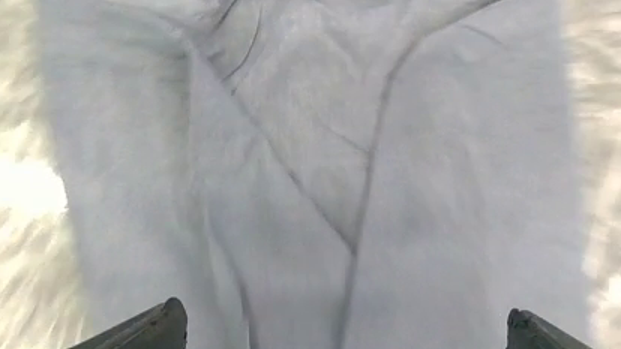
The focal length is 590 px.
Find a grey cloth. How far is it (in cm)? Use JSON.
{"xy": [354, 231], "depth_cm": 30.6}
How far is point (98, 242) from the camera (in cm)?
26.2
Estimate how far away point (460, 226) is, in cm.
32.8
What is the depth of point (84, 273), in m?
0.261
